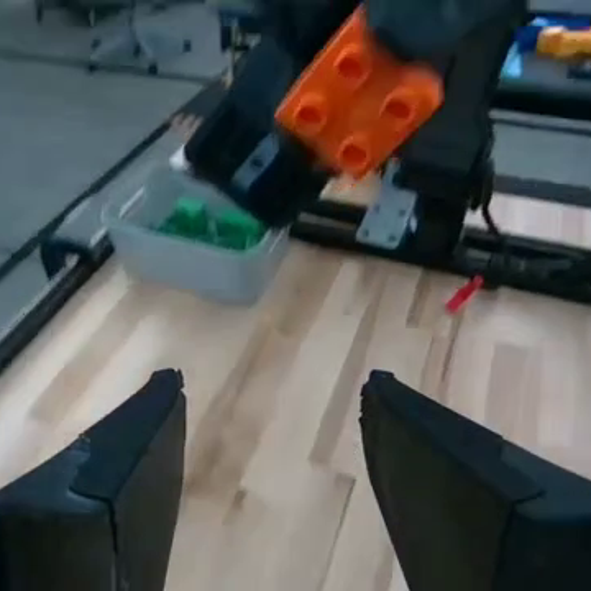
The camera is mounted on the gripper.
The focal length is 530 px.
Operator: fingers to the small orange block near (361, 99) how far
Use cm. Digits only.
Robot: 8.2
